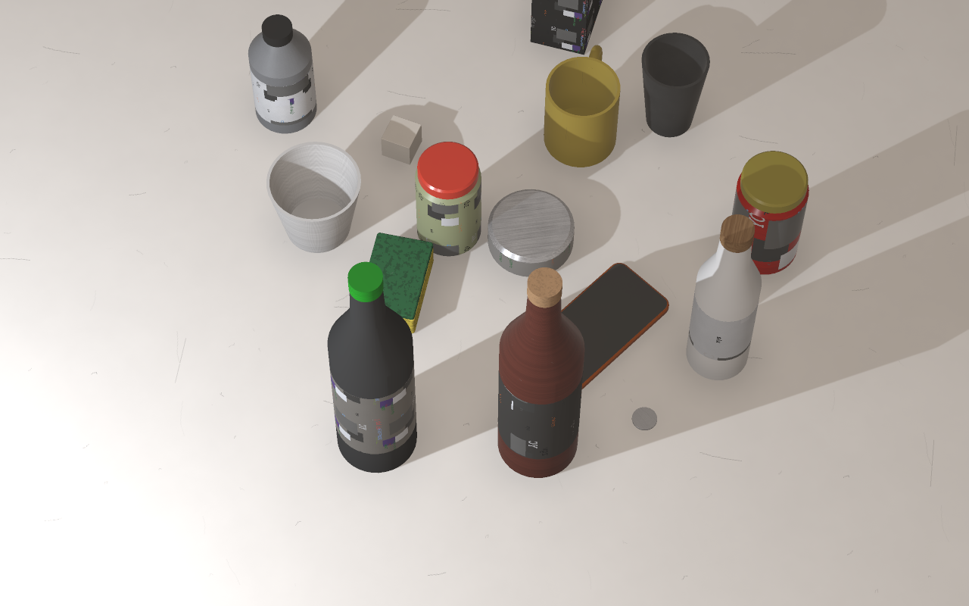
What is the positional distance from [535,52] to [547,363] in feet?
1.713

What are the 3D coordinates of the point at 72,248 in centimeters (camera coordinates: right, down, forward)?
(-40.8, -5.4, 254.9)

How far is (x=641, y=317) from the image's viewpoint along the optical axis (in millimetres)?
2503

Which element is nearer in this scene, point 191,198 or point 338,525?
point 338,525

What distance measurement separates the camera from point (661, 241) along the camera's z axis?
2556 mm

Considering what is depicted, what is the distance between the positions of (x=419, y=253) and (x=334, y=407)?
21.2 cm

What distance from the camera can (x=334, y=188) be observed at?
255.6 centimetres

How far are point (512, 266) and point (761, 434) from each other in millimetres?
295

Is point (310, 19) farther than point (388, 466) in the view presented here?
Yes

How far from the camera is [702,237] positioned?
2.558m

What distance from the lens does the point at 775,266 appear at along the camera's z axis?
2518mm

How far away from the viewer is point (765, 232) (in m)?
2.462

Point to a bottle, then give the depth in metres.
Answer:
(725,304), 2.355 metres

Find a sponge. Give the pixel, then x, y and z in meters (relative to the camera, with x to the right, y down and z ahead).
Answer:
[403, 273], at (-0.078, -0.028, 2.497)

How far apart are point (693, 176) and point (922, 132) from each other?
24.2 centimetres

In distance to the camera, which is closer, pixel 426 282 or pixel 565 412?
pixel 565 412

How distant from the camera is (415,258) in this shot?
250.5 cm

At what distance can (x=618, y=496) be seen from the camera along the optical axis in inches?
95.14

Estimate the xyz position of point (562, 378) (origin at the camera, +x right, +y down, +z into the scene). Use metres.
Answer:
(0.068, 0.066, 2.265)
